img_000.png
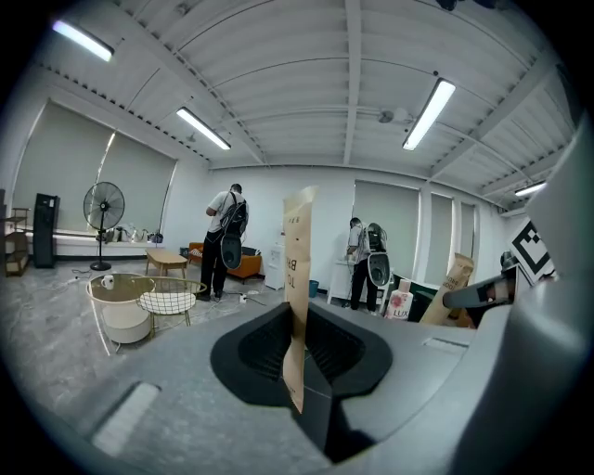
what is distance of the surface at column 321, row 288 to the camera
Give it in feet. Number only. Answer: 9.1
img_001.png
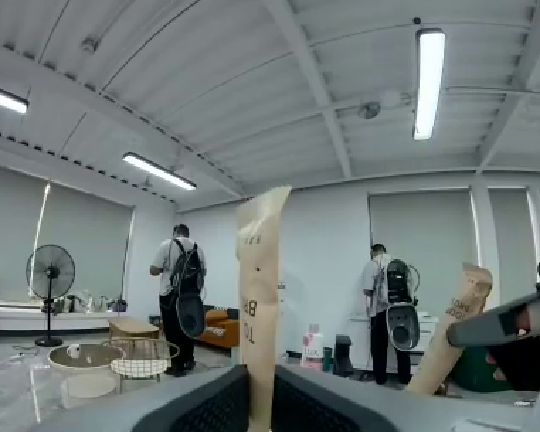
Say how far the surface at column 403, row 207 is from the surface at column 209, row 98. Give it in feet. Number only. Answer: 9.7
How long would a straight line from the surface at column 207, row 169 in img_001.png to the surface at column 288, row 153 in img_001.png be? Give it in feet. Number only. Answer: 4.1
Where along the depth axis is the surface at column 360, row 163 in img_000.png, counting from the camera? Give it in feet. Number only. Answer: 8.6
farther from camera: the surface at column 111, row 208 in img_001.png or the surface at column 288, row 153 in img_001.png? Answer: surface at column 111, row 208 in img_001.png
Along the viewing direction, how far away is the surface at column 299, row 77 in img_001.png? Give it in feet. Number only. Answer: 6.2
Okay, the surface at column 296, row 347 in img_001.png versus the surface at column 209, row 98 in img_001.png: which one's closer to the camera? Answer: surface at column 209, row 98 in img_001.png
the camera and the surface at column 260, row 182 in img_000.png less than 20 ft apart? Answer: yep
